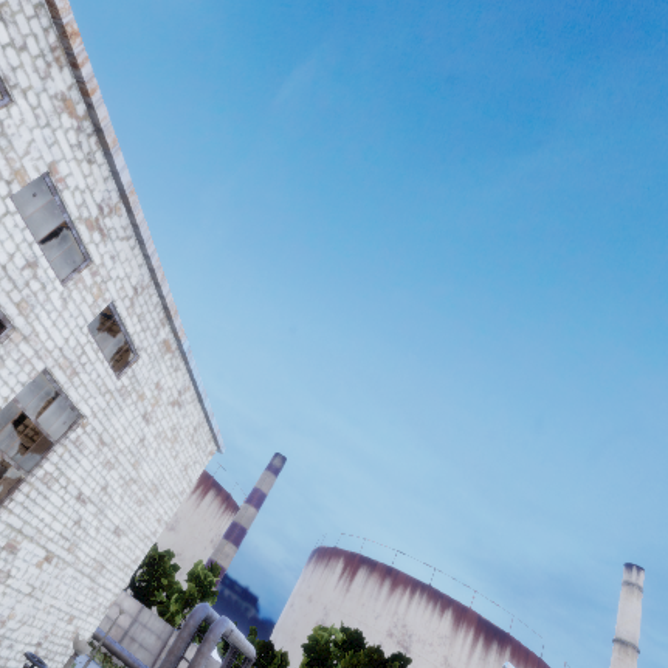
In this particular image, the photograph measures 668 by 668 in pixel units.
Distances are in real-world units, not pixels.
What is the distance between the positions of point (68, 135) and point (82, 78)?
1.30m

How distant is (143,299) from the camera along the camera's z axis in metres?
15.1

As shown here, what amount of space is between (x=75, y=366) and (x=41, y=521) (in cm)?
515

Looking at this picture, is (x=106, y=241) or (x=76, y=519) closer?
(x=106, y=241)

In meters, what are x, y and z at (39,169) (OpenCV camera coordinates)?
(-6.46, -3.62, 9.97)

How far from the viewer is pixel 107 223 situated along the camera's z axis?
1243 cm

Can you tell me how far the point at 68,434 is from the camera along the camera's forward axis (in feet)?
47.5

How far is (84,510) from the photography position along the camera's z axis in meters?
16.6

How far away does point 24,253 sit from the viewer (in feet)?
34.3

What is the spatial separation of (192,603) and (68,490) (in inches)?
1116

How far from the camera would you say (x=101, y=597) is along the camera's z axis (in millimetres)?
20092

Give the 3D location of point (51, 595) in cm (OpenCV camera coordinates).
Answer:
(-965, 877, 1684)

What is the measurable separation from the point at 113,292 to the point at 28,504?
21.5ft

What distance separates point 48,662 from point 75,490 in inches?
302

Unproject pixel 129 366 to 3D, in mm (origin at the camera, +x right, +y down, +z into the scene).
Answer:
(-6811, 998, 15905)

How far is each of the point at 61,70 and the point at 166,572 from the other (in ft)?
137

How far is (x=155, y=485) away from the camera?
67.9 ft

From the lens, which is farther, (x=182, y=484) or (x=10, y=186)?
(x=182, y=484)

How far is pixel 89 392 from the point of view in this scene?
1445 centimetres

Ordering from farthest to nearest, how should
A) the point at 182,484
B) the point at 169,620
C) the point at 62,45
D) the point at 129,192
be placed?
the point at 169,620, the point at 182,484, the point at 129,192, the point at 62,45

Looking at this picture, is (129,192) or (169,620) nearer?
(129,192)

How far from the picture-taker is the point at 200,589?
130 ft

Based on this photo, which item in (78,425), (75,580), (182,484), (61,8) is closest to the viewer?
(61,8)
